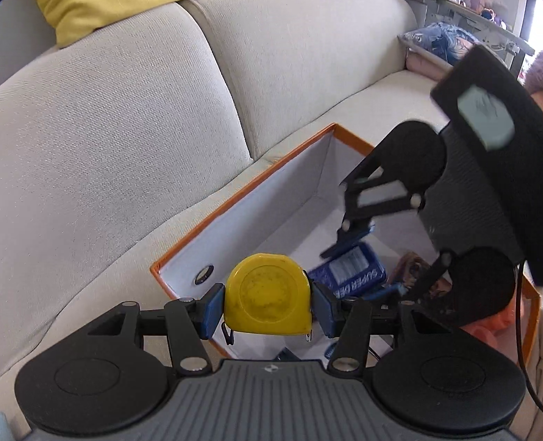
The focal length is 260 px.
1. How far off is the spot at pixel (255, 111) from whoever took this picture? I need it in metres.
The depth is 0.441 metres.
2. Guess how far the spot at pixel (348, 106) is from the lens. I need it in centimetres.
51.3 centimetres or so.
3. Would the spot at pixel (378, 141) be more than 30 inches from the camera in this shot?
No
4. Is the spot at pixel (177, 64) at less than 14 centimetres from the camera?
No
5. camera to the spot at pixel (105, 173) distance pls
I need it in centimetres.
Approximately 30.4 centimetres.
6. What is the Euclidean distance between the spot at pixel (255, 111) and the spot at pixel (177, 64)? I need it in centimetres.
Looks like 16.5 centimetres.
